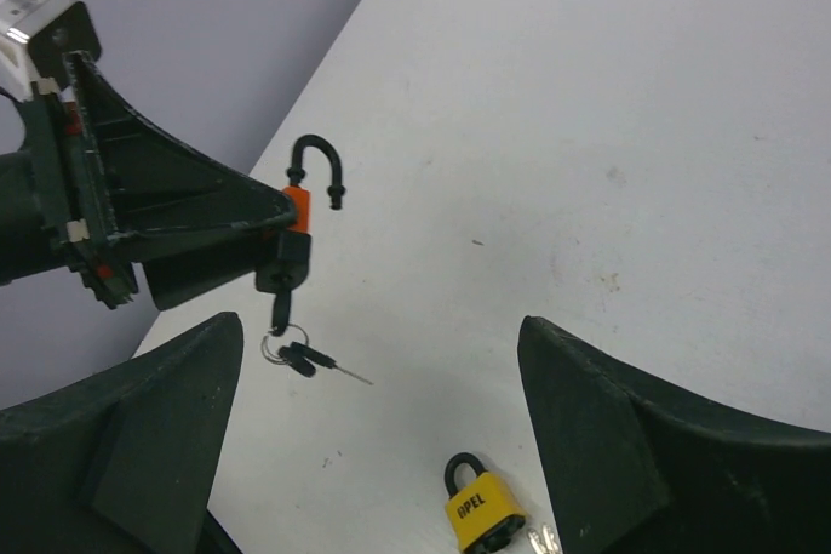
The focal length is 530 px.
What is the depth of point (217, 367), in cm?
12.7
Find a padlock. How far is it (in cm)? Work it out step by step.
Pixel: (485, 510)
Endpoints: (446, 513), (509, 491)
Apparent size = sqrt((509 - 446)**2 + (513 - 491)**2) = 67 px
Real size ~ 4.7 cm
Depth = focal length * real size / apparent size = 530 * 4.7 / 67 = 37.2 cm
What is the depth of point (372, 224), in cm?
56.6
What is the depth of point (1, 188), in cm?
22.0
